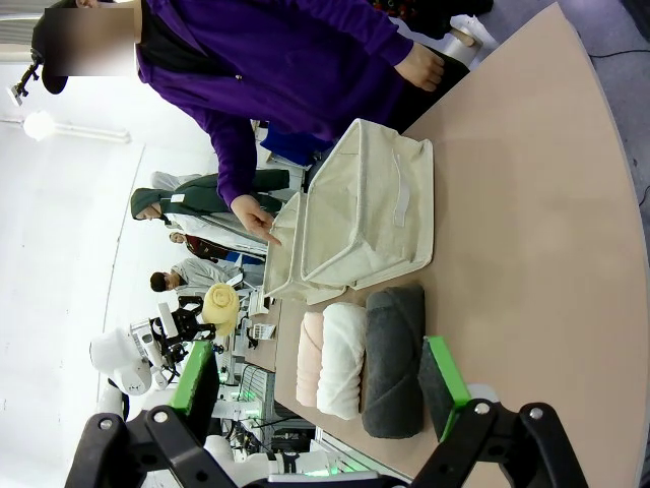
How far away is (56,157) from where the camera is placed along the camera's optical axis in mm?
4753

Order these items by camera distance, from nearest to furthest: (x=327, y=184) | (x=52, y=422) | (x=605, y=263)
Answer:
(x=605, y=263) → (x=327, y=184) → (x=52, y=422)

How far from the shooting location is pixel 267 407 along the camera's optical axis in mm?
2040

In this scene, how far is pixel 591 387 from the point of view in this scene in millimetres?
256

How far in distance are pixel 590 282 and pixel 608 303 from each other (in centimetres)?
3.0

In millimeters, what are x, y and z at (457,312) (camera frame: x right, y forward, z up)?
(173, 461, -81)

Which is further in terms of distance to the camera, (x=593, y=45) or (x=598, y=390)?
(x=593, y=45)

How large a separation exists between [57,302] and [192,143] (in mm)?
3222

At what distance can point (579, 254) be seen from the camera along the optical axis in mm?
300

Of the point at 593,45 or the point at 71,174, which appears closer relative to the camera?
the point at 593,45

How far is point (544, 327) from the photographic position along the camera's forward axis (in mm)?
325

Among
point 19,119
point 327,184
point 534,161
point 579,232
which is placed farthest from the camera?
point 19,119

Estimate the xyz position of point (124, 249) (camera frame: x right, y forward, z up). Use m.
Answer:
(-3.202, 5.257, 0.030)

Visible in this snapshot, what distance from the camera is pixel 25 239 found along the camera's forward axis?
4.403 m

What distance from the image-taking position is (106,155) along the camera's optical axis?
513.9 centimetres

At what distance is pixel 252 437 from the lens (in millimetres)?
2073

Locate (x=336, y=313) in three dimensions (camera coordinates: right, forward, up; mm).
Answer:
(20, 680, -116)

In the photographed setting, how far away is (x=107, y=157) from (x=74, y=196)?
2.755ft

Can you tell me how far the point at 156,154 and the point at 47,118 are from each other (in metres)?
1.997

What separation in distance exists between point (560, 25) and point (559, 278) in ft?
1.034

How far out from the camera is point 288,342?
3.835ft

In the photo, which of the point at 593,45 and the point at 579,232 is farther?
the point at 593,45

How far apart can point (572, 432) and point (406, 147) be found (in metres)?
0.474
